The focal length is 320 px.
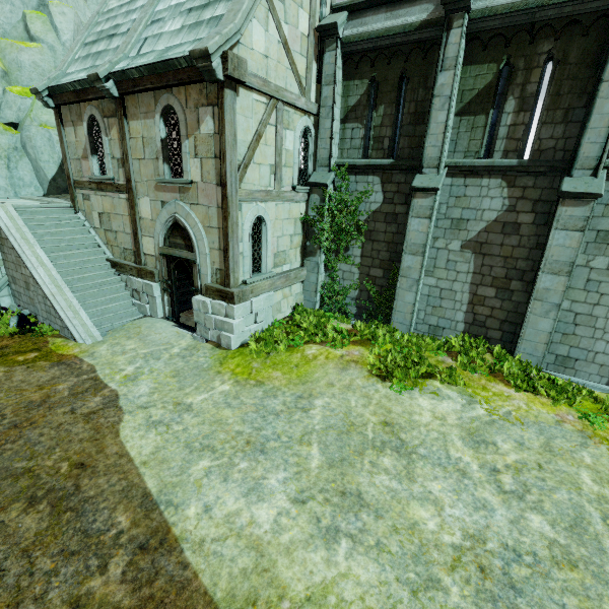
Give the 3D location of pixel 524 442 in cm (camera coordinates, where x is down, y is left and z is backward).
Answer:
(272, -434, -639)

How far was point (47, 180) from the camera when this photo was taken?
15834mm

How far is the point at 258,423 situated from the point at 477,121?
10076 millimetres

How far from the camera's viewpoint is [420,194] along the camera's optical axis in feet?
32.8

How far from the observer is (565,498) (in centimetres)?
527

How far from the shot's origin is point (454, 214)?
1012 cm

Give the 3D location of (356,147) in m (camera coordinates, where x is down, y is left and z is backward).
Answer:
(-5.41, -1.80, -11.32)

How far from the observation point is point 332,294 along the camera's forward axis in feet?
41.5

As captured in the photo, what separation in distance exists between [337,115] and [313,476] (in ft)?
36.1

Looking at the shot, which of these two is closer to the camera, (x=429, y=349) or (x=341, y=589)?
(x=341, y=589)

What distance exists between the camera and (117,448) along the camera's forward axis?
615 centimetres

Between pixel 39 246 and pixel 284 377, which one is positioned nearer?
pixel 284 377

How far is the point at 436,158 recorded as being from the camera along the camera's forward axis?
32.0ft

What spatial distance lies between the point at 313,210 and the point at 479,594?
1065 centimetres

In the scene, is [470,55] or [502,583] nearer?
[502,583]

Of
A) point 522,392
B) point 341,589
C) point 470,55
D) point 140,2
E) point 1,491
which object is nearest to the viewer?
point 341,589

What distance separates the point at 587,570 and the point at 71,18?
89.5 feet

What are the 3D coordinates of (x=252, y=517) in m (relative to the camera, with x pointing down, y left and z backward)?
(3.31, 0.82, -5.00)

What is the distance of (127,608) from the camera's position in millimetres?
3898

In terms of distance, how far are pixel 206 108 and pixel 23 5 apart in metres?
17.0

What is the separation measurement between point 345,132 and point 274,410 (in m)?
9.53

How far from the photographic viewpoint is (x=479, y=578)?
4324 mm

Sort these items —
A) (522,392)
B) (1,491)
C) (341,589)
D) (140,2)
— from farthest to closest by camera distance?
(140,2) > (522,392) > (1,491) > (341,589)
